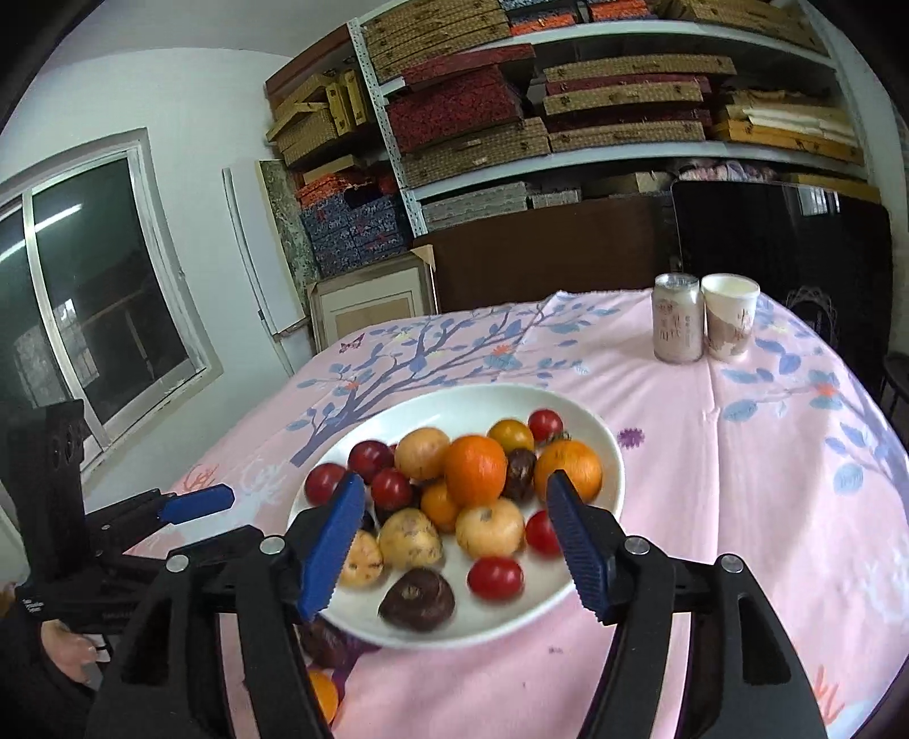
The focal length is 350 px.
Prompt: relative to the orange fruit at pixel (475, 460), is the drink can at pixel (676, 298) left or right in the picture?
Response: right

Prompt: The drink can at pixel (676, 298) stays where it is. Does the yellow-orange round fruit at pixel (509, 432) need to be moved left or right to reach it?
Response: right

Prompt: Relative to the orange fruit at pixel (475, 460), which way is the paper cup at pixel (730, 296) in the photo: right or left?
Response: right

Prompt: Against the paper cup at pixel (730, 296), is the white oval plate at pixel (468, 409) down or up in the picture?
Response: down

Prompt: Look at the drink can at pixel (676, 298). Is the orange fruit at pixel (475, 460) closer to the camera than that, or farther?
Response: closer

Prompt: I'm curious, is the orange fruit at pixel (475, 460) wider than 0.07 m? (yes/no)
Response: no

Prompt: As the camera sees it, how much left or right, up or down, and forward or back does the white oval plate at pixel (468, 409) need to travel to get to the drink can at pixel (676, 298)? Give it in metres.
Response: right by 0.222, up by 0.116, back by 0.034

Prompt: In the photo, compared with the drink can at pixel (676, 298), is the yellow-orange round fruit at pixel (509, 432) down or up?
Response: down

